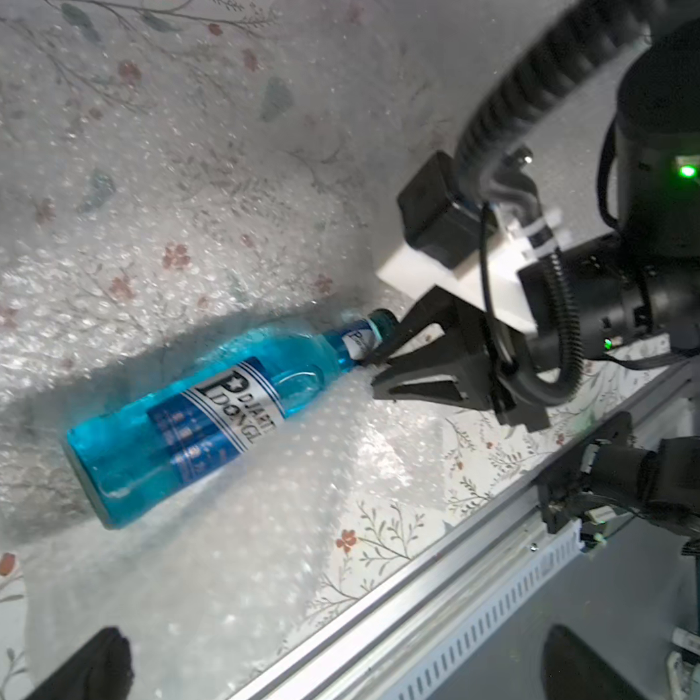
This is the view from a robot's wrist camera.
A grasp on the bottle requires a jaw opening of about 5.1 cm.
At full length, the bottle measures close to 19.3 cm.
